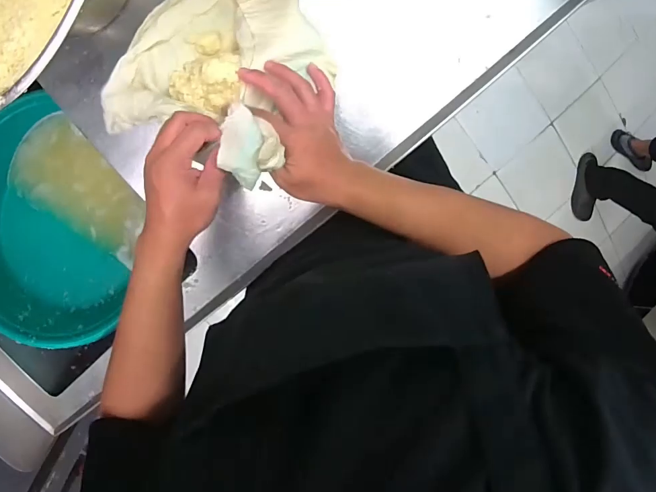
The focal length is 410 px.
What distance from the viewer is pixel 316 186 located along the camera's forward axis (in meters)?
0.410

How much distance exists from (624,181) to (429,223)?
4.993 ft

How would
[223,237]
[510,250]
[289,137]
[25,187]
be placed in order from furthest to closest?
1. [25,187]
2. [223,237]
3. [289,137]
4. [510,250]

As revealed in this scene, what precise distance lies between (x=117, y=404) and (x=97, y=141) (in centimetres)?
35.1

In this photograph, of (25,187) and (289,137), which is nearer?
(289,137)

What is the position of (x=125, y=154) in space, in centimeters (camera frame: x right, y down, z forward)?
(-27.0, -12.0, 49.7)

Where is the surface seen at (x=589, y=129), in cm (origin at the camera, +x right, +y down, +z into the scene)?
(103.9, -43.0, 133.9)

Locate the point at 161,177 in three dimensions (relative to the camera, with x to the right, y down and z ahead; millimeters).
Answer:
(-147, -60, 342)

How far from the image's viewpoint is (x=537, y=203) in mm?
1425

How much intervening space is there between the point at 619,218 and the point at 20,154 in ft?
6.584

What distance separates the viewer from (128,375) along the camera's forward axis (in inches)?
14.12

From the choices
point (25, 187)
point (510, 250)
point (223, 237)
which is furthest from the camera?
point (25, 187)

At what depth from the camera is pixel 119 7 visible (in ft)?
1.354

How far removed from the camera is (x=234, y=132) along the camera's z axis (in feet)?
1.127

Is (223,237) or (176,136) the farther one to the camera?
(223,237)

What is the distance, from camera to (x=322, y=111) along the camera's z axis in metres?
0.413

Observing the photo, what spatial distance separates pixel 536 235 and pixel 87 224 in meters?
0.823

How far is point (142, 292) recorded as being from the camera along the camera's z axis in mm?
362

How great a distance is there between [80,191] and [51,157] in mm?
107

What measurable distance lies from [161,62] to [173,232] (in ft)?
0.801

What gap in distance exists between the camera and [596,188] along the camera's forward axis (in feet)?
4.492

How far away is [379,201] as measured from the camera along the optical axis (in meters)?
0.406

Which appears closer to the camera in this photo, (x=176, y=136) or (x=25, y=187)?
(x=176, y=136)
